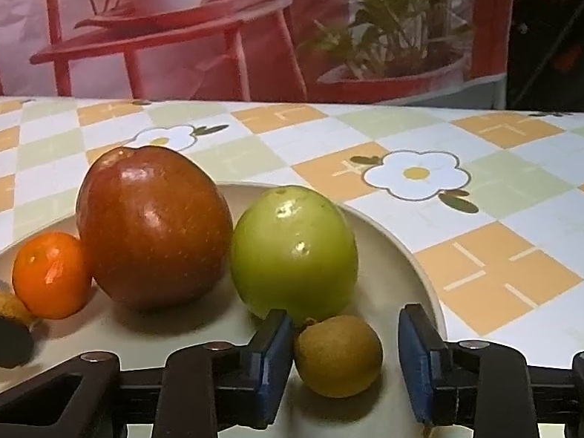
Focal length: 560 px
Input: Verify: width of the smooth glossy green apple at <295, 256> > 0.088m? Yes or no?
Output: no
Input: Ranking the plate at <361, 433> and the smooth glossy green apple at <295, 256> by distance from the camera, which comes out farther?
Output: The smooth glossy green apple is the more distant one.
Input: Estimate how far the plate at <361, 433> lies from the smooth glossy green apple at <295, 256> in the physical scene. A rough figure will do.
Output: Just about 6cm.
